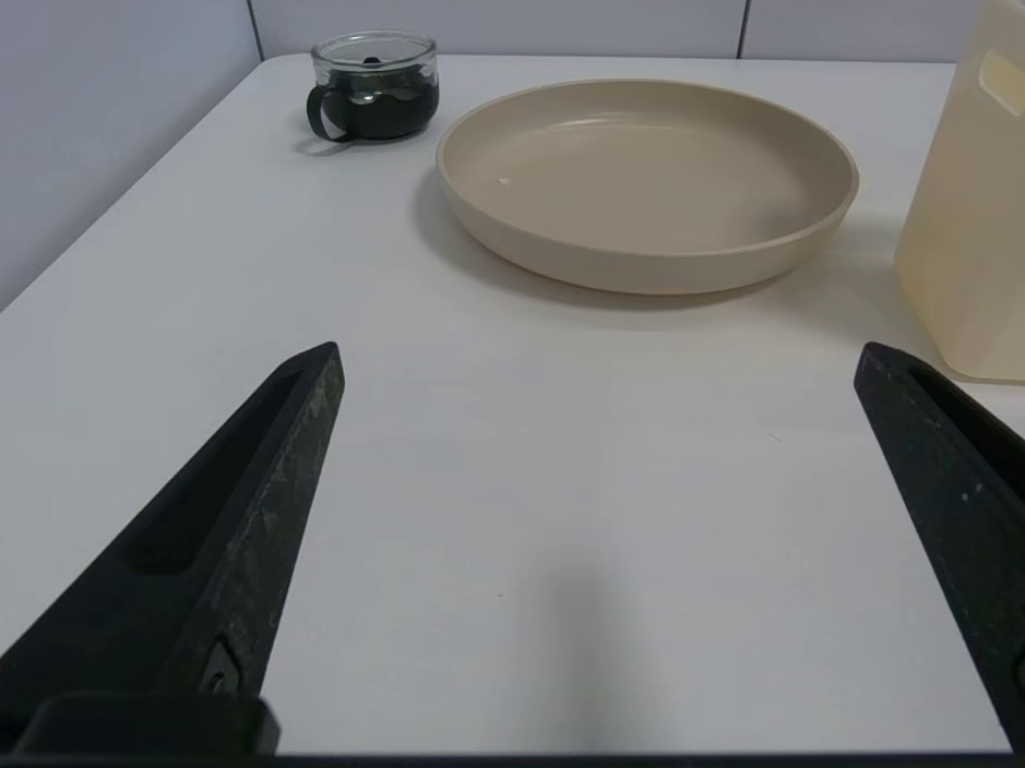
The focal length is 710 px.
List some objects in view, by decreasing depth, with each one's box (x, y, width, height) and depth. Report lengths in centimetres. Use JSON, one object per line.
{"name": "black glass cup", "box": [307, 31, 132, 112], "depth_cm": 40.8}
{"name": "beige round tray", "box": [437, 80, 421, 215], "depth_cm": 38.5}

